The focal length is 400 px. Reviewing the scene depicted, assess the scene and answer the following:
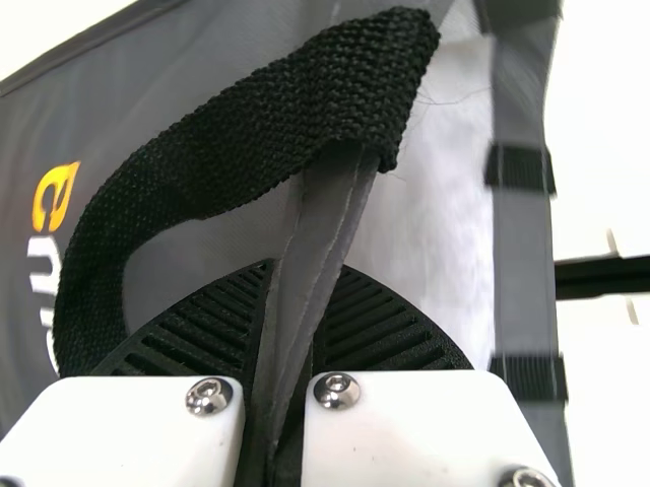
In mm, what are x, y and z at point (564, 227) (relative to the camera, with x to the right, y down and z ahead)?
(242, -16, 402)

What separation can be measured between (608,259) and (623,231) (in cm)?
2.9

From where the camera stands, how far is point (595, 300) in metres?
0.39

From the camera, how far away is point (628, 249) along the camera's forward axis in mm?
358

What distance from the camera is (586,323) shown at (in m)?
0.40

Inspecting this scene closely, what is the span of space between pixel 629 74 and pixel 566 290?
0.21 metres

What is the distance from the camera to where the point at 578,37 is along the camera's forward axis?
1.175 ft

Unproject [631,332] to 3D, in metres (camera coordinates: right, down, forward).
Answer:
(0.291, 0.085, 0.375)

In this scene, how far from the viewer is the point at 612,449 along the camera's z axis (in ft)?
1.36

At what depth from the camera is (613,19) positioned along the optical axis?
1.124 feet

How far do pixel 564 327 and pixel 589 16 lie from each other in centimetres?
30.1

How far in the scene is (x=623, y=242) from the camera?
361 millimetres

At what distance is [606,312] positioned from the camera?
0.39 metres

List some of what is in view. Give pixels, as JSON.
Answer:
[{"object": "bag", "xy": [325, 233]}]

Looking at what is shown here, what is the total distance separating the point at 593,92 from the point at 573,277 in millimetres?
177
